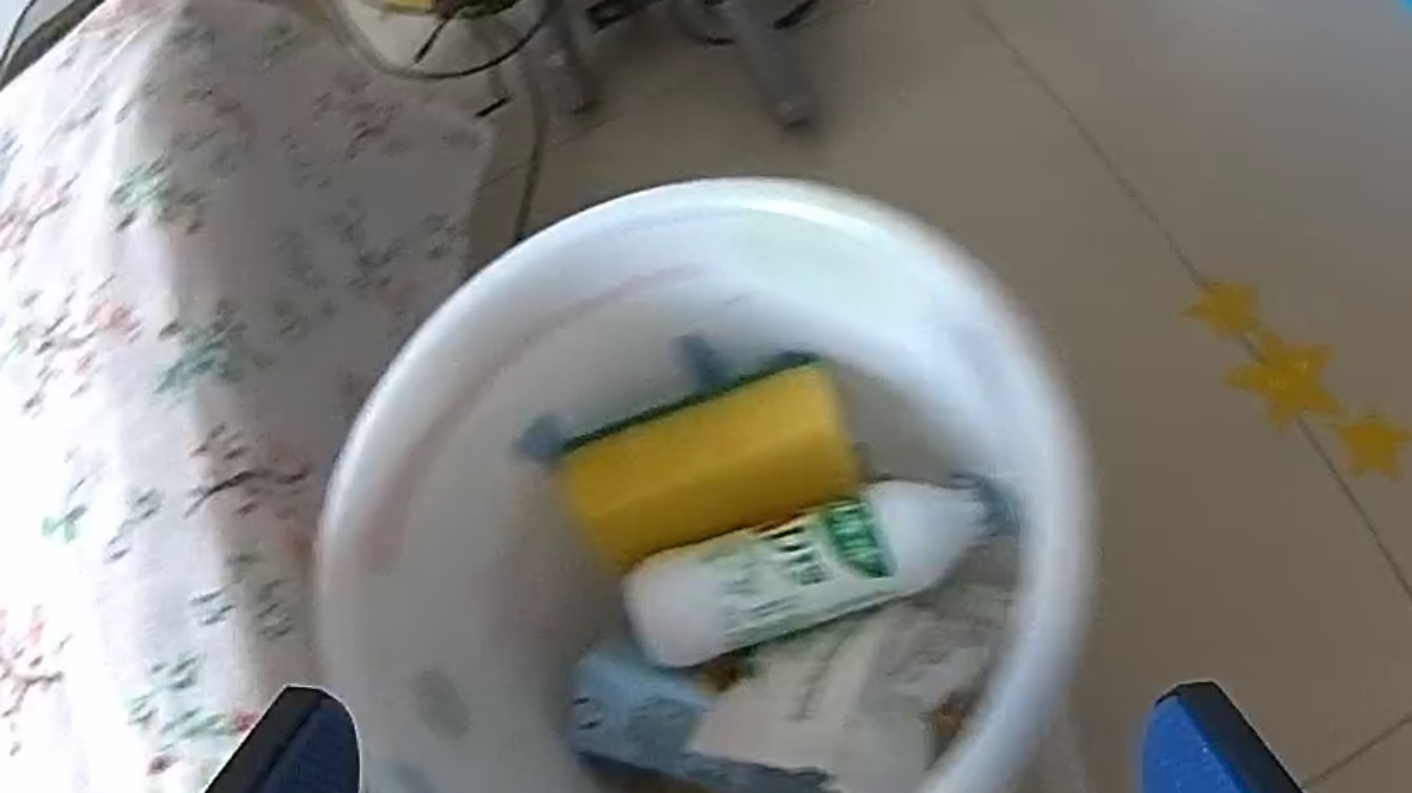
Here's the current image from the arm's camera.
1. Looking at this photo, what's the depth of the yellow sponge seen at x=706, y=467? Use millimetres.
311 mm
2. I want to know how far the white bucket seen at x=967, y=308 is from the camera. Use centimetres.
22.6 cm
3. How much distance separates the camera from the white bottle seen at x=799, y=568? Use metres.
0.313 m
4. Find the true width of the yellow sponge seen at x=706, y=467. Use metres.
0.044 m
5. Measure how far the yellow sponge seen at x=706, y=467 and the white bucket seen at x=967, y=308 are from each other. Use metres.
0.112 m
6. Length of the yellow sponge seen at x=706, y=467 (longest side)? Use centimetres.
9.0 cm
